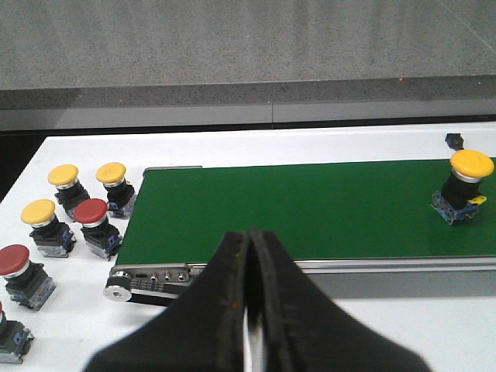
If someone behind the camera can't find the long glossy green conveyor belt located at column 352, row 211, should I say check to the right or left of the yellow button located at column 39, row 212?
right
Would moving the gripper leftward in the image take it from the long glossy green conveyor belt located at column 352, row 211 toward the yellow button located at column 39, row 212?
yes
